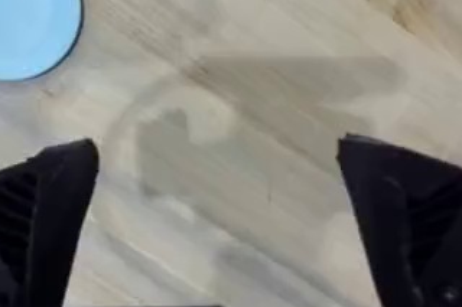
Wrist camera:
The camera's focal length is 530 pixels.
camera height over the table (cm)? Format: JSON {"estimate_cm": 43.6}
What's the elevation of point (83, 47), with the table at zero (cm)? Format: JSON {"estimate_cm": 0.0}
